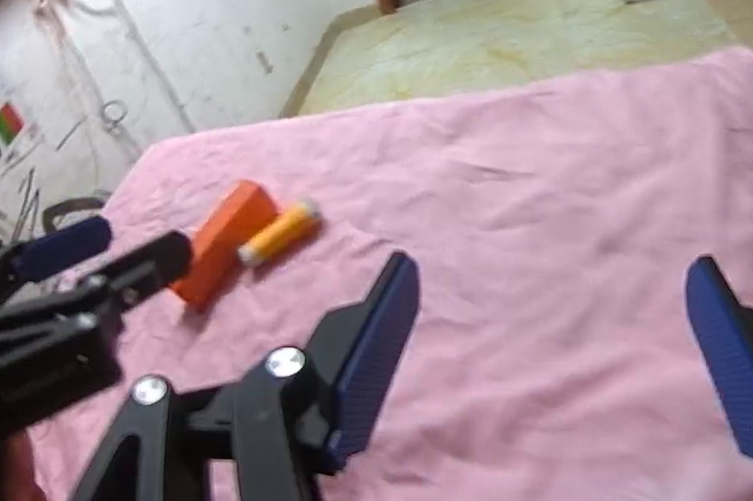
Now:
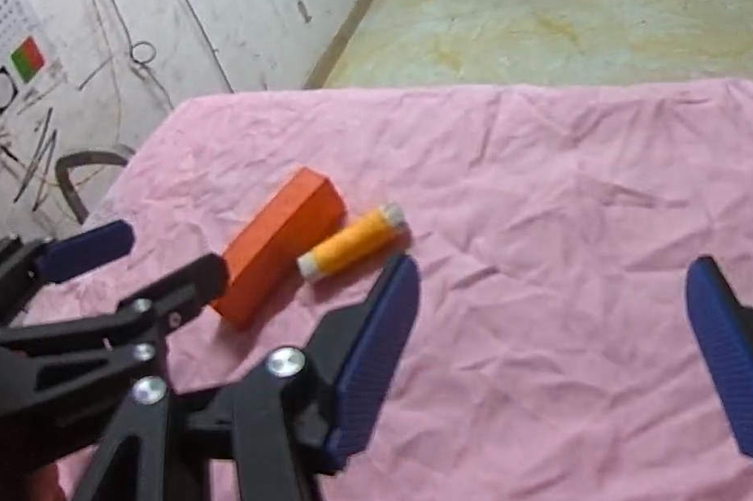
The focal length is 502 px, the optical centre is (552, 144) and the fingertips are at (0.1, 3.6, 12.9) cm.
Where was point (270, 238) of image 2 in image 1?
[218, 234]
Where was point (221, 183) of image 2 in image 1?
[185, 205]
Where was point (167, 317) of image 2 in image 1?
[121, 292]
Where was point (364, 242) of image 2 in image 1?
[288, 231]
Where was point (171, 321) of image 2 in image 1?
[126, 297]
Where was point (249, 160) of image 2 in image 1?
[205, 184]
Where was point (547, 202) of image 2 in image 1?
[427, 185]
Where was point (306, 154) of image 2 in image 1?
[250, 173]
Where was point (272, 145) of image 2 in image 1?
[223, 170]
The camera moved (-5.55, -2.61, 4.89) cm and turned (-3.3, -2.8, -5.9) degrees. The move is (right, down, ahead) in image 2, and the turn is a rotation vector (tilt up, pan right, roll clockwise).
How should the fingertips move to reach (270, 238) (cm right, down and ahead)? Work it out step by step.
Match in image 1: (218, 234)
Lens distortion: noticeable, but triangulation still works here
Corrected for the turn = (218, 234) rotated by (3.3, 2.8, 5.9) degrees = (249, 170)
Disparity in y = 170 − 238 = -68 px
Pixels from centre = 170 − 144 = 26 px
Depth = (focal length × move down − pixels from centre × move ahead) / disparity = (502 × (-2.61) − 26 × 4.89) / (-68) = (-1310.22 − 127.14) / (-68) = -1437.36 / (-68) = 21.1 cm
Right of the camera ≈ -13.5 cm
Down from the camera ≈ 4.5 cm
Offset = (right, down, depth) − fingertips = (-13.5, 4.5, 21.1) − (0.1, 3.6, 12.9) = (-13.6, 0.9, 8.2) cm
Between the fingers? no
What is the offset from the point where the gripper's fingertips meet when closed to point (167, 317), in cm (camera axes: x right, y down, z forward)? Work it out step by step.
Match in image 1: (121, 292)
Lens distortion: too large to triangulate
Estimated depth ≈ 12.1 cm
Right of the camera ≈ -12.6 cm
Down from the camera ≈ 5.7 cm
Offset = (right, down, depth) − fingertips = (-12.6, 5.7, 12.1) − (0.1, 3.6, 12.9) = (-12.7, 2.1, -0.8) cm
Between the fingers? no
